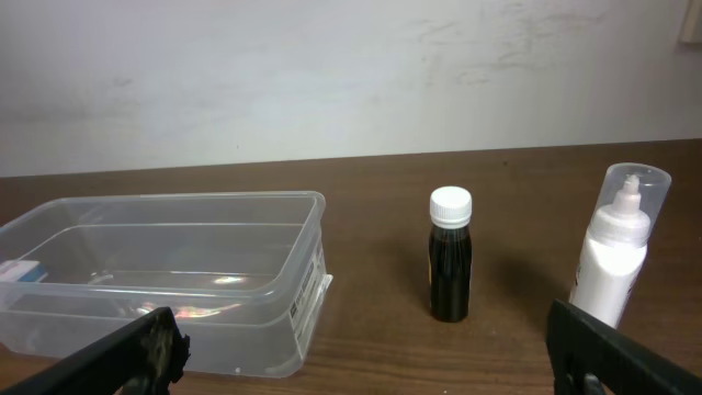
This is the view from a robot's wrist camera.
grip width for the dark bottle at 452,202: 3.1 centimeters.
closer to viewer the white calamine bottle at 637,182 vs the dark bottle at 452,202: The white calamine bottle.
